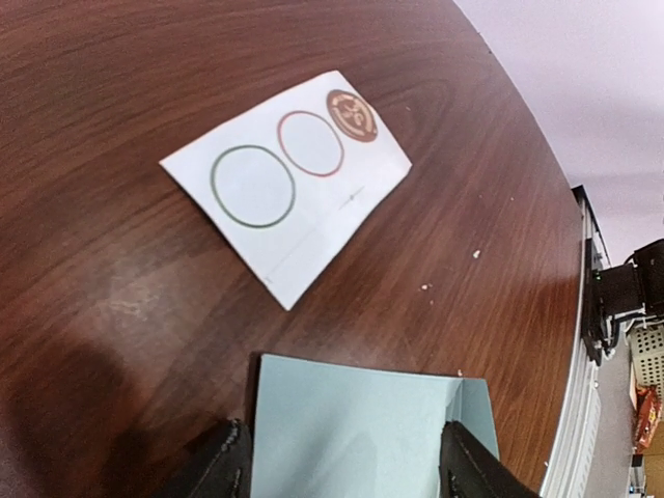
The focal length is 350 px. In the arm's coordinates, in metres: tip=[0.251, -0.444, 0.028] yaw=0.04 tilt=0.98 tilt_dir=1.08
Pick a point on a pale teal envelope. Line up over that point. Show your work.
Pale teal envelope: at (344, 431)
Spot straight below the gripper: (308, 433)
Error right in the image: about 0.016 m
Error up in the image: about 0.000 m
Image right, in the arm's axes = (cos(yaw), sin(yaw)) = (cos(0.04), sin(0.04)) = (0.999, 0.040)
Image up, in the arm's axes = (-sin(yaw), cos(yaw)) = (-0.040, 0.999)
Move = error right * image right + error up * image up = 0.016 * (0.999, 0.040) + 0.000 * (-0.040, 0.999) = (0.016, 0.001) m
New position = tip + move = (0.251, -0.444) + (0.016, 0.001) = (0.267, -0.443) m
Length of the move = sqrt(0.016^2 + 0.001^2) = 0.016 m
Lined up before the move (within 0.02 m)? 0.016 < 0.02, so yes
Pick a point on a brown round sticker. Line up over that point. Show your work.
Brown round sticker: at (351, 114)
Spot straight below the gripper: (308, 433)
Error right in the image: about 0.016 m
Error up in the image: about 0.144 m
Image right, in the arm's axes = (cos(yaw), sin(yaw)) = (cos(0.04), sin(0.04)) = (0.999, 0.040)
Image up, in the arm's axes = (-sin(yaw), cos(yaw)) = (-0.040, 0.999)
Move = error right * image right + error up * image up = 0.016 * (0.999, 0.040) + 0.144 * (-0.040, 0.999) = (0.010, 0.144) m
New position = tip + move = (0.251, -0.444) + (0.010, 0.144) = (0.261, -0.300) m
Length of the move = sqrt(0.010^2 + 0.144^2) = 0.144 m
Lined up before the move (within 0.02 m)? 0.144 >= 0.02, so no
